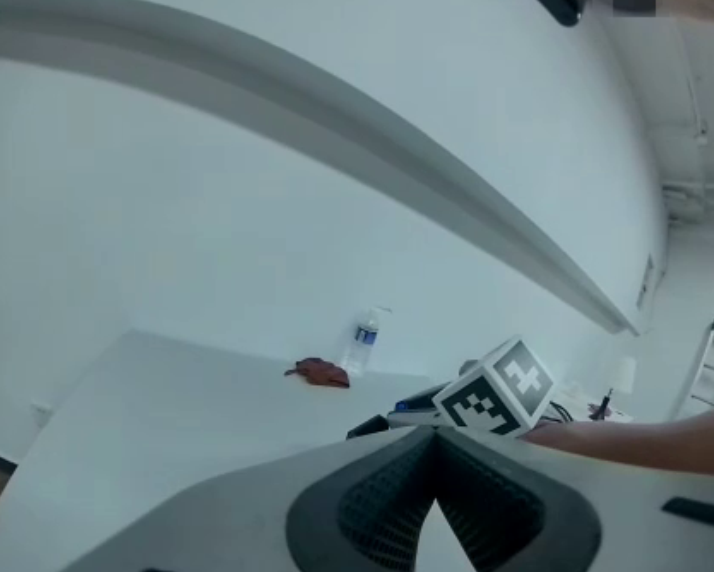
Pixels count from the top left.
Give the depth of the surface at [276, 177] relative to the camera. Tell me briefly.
The depth of the surface at [276, 177] is 64.2 centimetres.
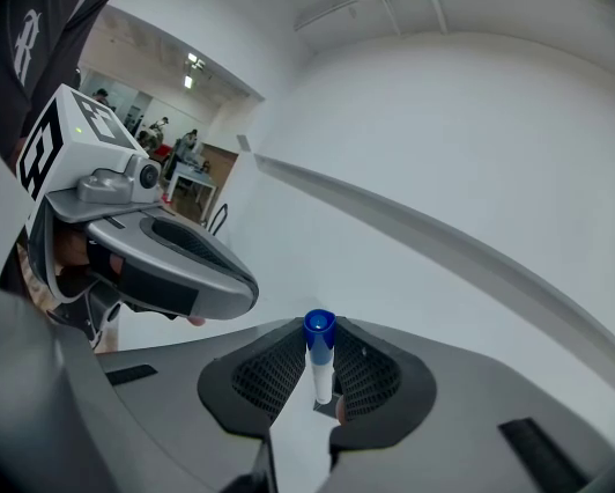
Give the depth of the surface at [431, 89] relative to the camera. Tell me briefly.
The depth of the surface at [431, 89] is 58.6 centimetres.
